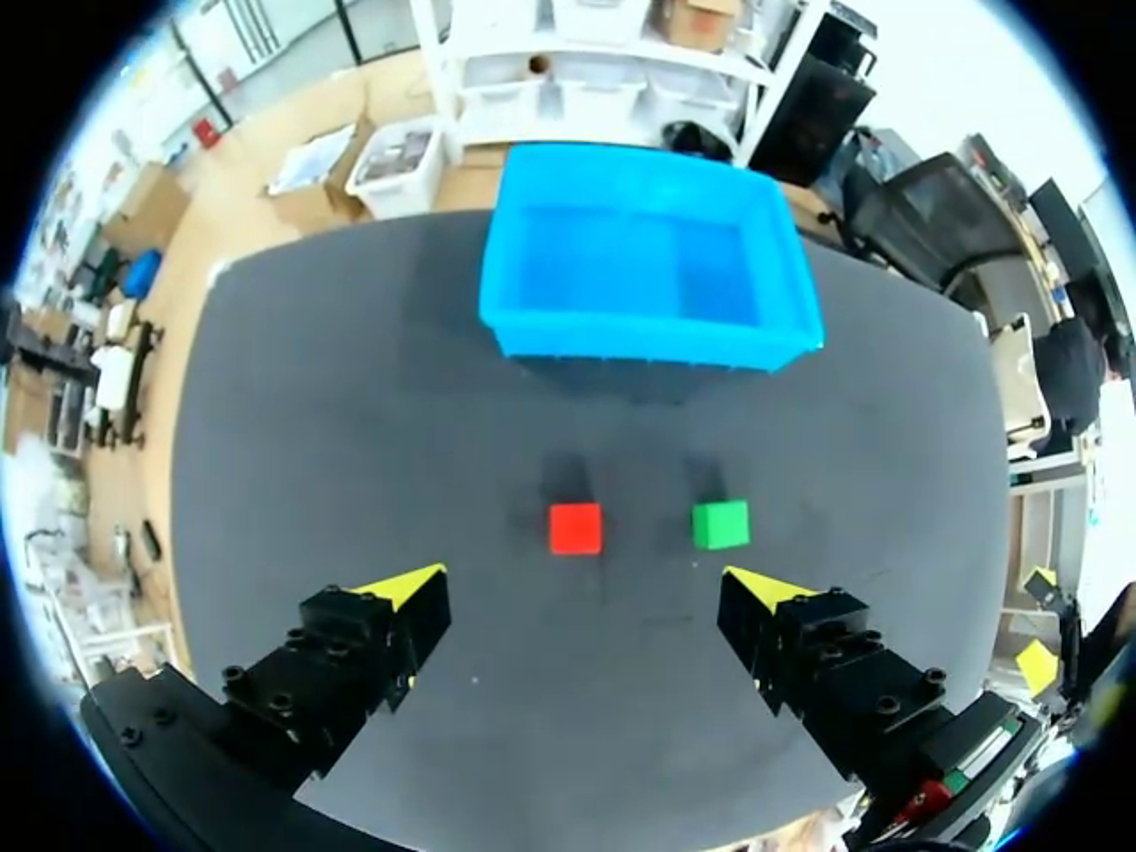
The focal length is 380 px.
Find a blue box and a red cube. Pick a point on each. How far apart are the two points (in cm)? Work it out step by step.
Blue box: pixel (650, 332), depth ≈ 22.6 cm
Red cube: pixel (575, 528), depth ≈ 22.5 cm
Offset across the image ≈ 12.9 cm
Depth offset = 22.6 - 22.5 = 0.1 cm
Straight-line distance = √(offset across the image² + depth offset²) = √(12.9² + 0.1²) = 12.9 cm
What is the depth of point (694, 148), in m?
0.987
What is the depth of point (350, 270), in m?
0.277
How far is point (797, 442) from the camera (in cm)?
27.7
